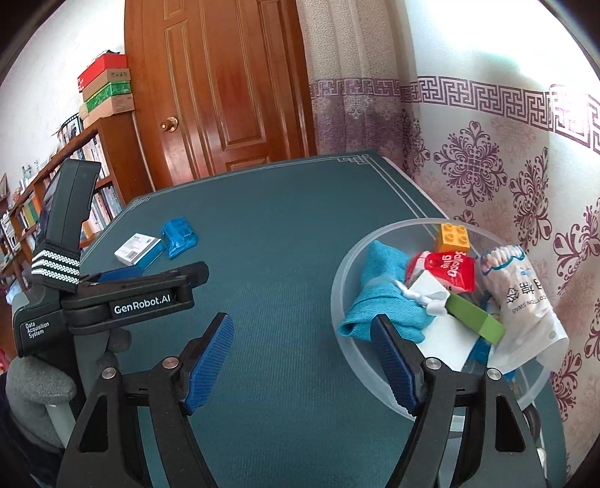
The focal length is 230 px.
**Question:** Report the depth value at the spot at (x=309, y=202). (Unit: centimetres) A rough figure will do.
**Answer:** around 38cm

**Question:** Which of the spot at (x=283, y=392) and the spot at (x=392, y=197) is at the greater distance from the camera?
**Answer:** the spot at (x=392, y=197)

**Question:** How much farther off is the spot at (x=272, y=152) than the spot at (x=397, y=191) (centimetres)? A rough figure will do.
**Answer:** around 53cm

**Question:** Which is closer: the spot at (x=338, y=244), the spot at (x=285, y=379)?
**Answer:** the spot at (x=285, y=379)

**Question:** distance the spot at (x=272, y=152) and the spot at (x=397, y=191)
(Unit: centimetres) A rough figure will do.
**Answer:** around 69cm

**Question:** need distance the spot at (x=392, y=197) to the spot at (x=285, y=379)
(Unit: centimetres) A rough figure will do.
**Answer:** around 32cm

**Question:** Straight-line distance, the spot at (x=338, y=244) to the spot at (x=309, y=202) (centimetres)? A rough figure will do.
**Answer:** around 13cm

